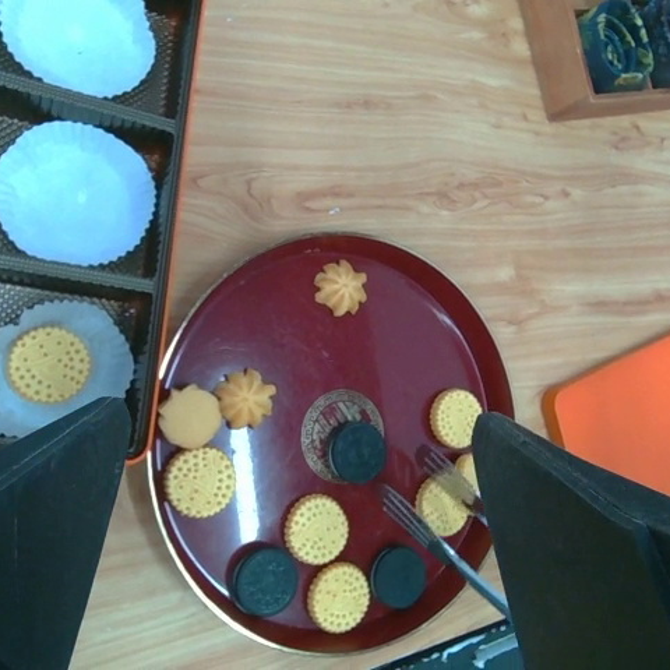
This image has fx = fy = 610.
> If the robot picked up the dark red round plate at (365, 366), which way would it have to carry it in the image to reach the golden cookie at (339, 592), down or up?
down
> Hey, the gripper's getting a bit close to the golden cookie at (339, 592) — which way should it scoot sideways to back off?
left
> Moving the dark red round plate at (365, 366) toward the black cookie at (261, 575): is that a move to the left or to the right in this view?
left
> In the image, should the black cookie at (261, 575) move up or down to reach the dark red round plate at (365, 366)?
up
